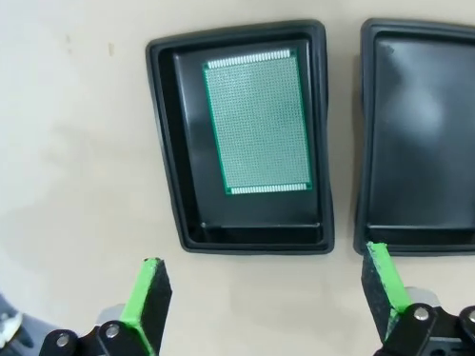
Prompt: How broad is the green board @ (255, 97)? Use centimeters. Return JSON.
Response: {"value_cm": 7.7}

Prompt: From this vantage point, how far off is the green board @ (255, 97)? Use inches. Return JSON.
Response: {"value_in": 11.0}

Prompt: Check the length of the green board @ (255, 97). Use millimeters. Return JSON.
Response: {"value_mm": 120}

